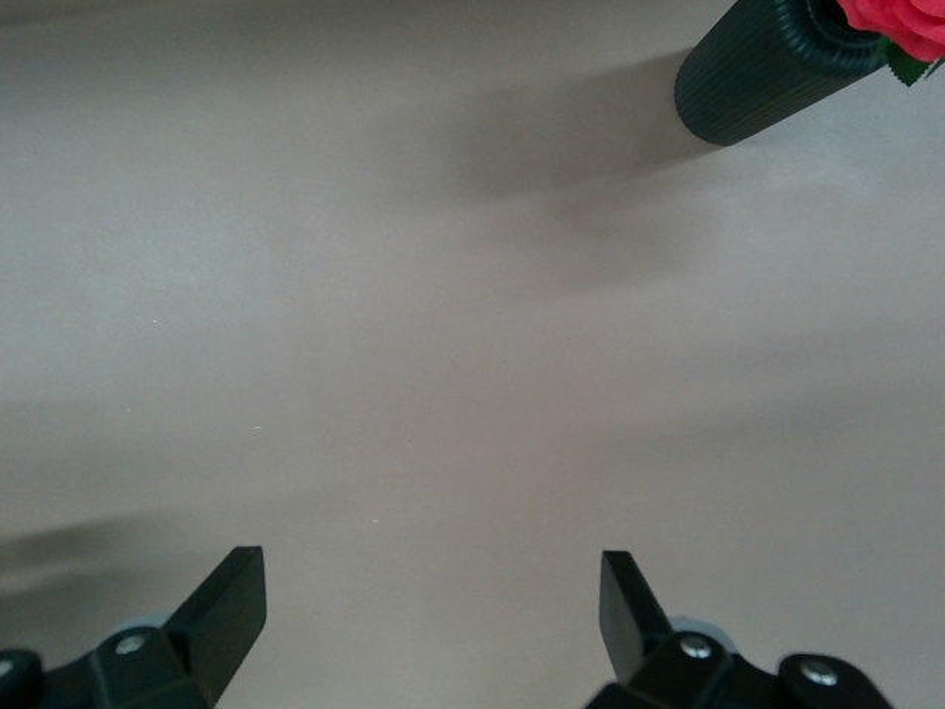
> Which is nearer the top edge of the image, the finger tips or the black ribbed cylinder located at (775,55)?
the black ribbed cylinder located at (775,55)
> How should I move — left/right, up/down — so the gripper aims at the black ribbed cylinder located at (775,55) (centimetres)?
21.0 centimetres to the right, 23.2 centimetres up
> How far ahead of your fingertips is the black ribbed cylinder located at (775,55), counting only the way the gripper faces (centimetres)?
approximately 23.4 centimetres
